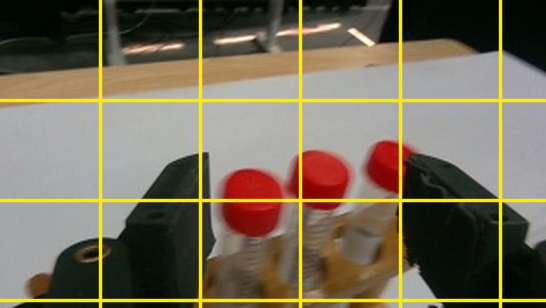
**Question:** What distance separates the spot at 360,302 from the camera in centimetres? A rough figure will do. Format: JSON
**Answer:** {"value_cm": 21}

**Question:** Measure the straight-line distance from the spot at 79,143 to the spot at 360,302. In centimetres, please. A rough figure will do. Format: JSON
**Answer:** {"value_cm": 25}

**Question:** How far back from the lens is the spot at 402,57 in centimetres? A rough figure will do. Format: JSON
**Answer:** {"value_cm": 62}

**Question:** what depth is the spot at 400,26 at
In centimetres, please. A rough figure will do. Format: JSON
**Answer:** {"value_cm": 158}

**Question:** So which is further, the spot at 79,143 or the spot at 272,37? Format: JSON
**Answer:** {"value": "spot at 272,37"}

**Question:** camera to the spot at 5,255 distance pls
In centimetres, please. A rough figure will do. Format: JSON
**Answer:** {"value_cm": 23}

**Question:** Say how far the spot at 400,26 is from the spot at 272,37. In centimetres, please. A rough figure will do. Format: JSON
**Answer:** {"value_cm": 62}

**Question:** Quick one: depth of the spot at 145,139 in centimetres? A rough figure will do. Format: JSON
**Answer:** {"value_cm": 33}

